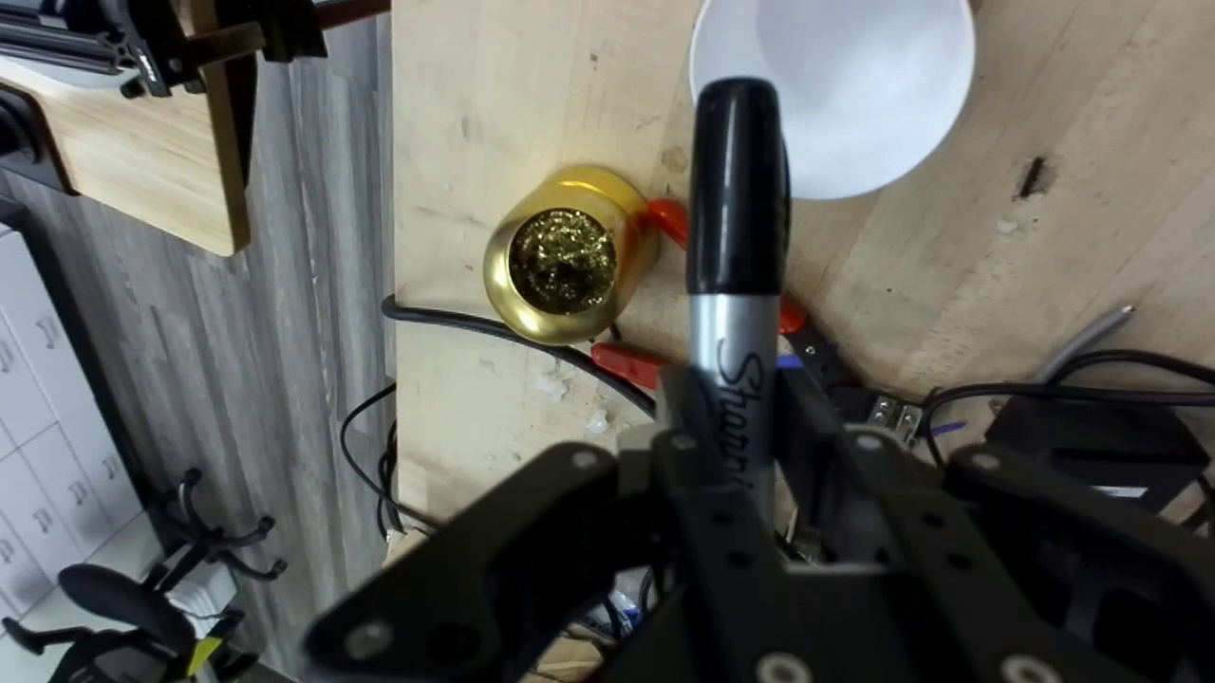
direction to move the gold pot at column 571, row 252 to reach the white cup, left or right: right
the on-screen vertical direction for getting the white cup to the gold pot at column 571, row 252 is down
